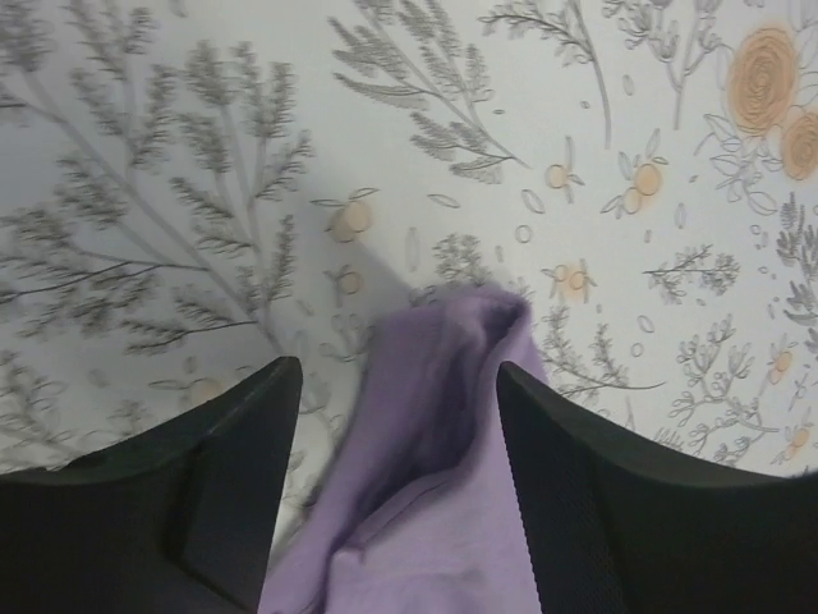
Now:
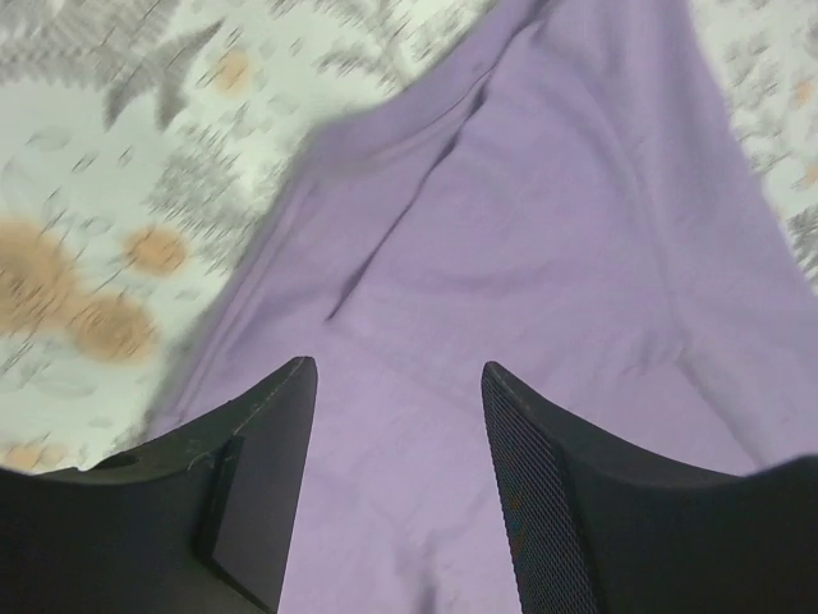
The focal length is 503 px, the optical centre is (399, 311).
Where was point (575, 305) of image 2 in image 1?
out of view
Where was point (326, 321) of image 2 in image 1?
out of view
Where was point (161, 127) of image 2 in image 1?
out of view
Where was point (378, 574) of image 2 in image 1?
out of view
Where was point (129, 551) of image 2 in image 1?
on the gripper
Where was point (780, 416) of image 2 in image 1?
out of view
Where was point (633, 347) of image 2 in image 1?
out of view
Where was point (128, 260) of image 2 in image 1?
out of view
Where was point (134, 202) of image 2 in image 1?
out of view
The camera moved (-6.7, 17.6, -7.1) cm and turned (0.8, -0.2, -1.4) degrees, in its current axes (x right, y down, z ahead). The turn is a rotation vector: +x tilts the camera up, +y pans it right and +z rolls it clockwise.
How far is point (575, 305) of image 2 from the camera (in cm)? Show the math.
In image 1: out of view, so can't triangulate
Depth ≈ 29.8 cm
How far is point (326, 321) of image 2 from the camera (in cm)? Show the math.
In image 1: out of view, so can't triangulate
Depth ≈ 24.6 cm
